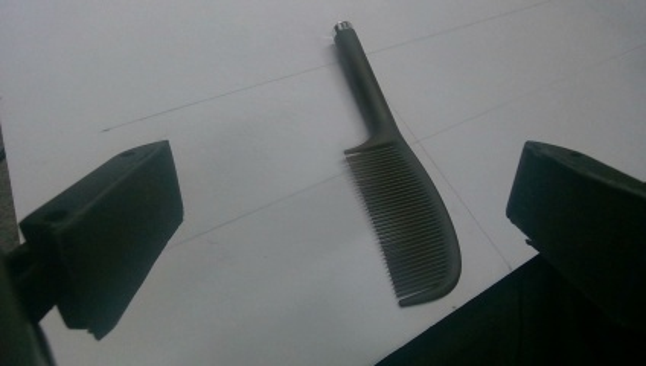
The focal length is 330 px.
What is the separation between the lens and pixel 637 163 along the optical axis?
27.2 centimetres

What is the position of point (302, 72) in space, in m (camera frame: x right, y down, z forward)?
(-0.017, -0.088, 0.264)

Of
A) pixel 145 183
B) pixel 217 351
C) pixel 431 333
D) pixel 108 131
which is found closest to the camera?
pixel 145 183

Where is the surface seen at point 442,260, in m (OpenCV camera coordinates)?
(0.075, 0.048, 0.208)

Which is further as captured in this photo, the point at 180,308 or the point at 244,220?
the point at 244,220

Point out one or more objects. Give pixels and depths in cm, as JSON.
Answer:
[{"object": "comb", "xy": [404, 189], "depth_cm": 22.6}]

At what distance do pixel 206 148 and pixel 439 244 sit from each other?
0.542ft

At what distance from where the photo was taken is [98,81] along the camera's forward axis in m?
0.232

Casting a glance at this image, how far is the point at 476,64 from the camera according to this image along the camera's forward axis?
0.976ft

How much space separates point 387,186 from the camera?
0.226 m

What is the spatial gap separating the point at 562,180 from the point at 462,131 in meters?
0.199

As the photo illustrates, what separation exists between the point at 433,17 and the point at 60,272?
1.154ft

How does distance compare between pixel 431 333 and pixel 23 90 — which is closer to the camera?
pixel 431 333

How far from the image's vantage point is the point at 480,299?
0.202 m

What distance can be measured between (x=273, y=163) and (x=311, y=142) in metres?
0.032

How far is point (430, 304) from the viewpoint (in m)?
0.196

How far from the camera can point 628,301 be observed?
6.3cm

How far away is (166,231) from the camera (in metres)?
0.081
